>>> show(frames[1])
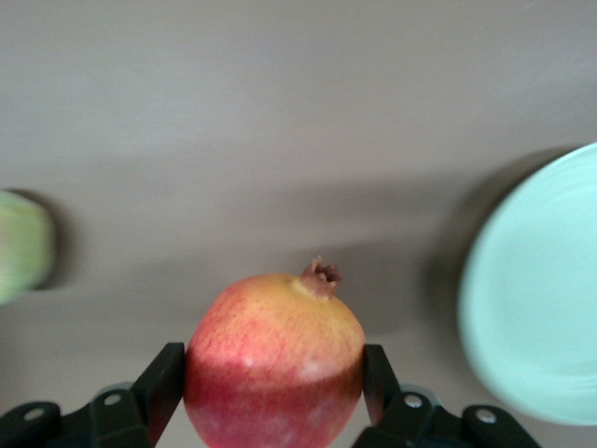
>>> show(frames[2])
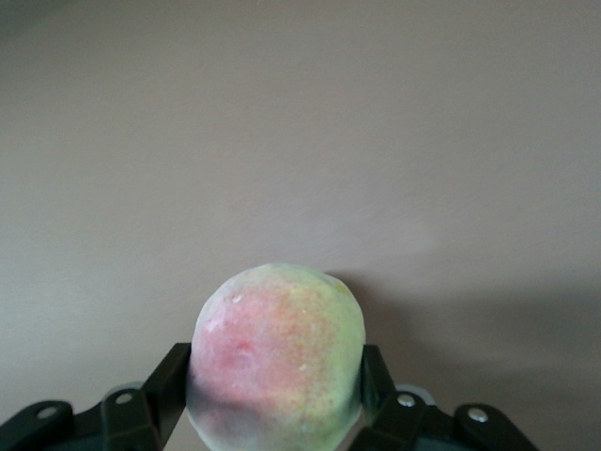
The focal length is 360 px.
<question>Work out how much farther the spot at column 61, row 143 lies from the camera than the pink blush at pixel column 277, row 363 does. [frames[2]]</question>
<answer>The gap is 0.159m.</answer>
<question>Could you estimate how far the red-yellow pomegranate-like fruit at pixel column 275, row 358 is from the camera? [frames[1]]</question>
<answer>It's 0.127m away.</answer>
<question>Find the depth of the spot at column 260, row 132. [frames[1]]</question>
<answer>Maybe 0.267m.</answer>
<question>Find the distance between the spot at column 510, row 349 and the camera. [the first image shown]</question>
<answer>It's 0.290m away.</answer>
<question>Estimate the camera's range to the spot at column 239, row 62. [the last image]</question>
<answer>Roughly 0.241m from the viewpoint.</answer>
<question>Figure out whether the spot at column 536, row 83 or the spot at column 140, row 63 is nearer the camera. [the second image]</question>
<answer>The spot at column 536, row 83 is the nearer one.</answer>
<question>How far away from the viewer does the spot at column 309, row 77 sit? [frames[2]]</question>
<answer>It's about 0.225m away.</answer>
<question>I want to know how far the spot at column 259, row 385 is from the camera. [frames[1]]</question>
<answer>That's 0.124m.</answer>
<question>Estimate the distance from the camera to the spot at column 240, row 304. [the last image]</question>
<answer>It's about 0.133m away.</answer>
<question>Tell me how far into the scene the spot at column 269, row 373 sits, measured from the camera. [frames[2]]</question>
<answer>I'd estimate 0.122m.</answer>
